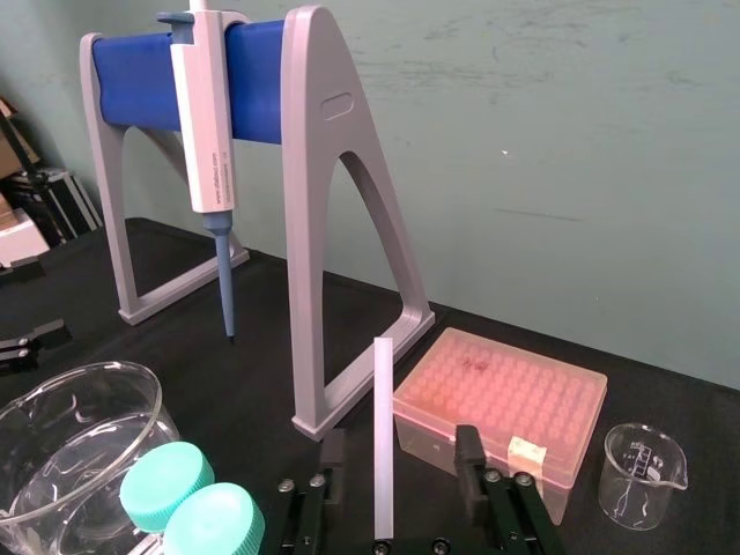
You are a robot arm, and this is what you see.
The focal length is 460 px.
1. The spot at pixel <390, 86> — depth?
Depth: 67cm.
2. The spot at pixel <498, 138> — depth?
Depth: 62cm.
3. The spot at pixel <502, 427> — depth?
Depth: 27cm.
4. The rod at <384, 439> — depth?
Depth: 16cm.
5. The spot at pixel <550, 332> — depth?
Depth: 74cm.
6. The spot at pixel <142, 243> — depth?
Depth: 67cm.
7. Could you work out the distance between the rod at <384, 439> and the spot at pixel <142, 243>?
approx 63cm
